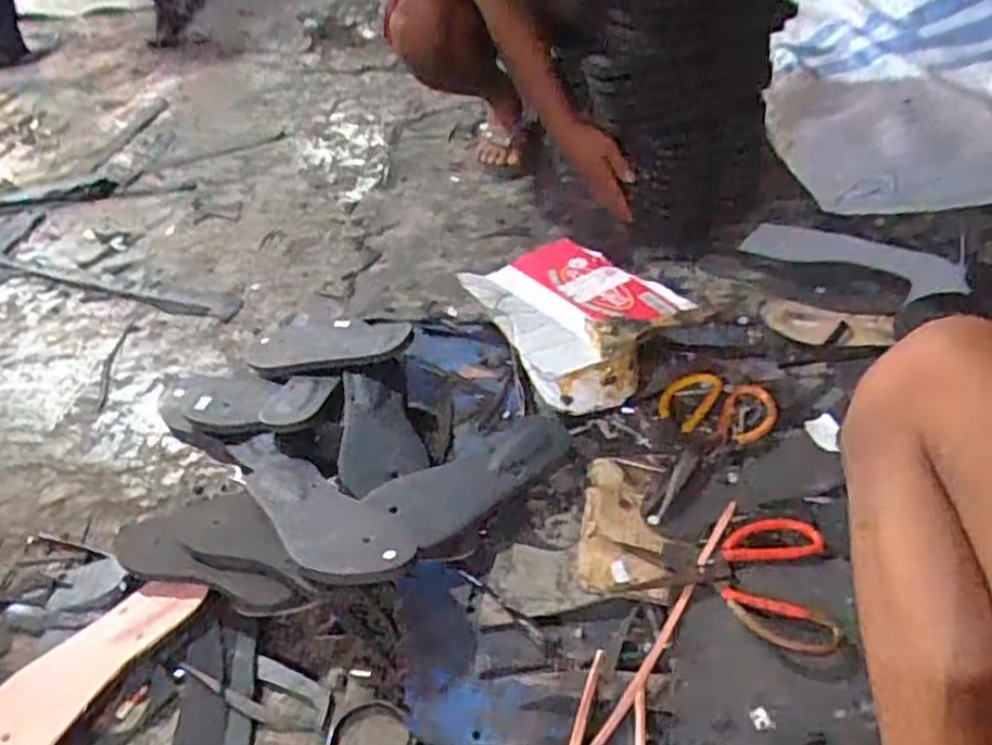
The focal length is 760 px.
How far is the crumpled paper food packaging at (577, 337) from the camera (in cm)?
92.3
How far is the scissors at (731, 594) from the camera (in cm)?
68.1
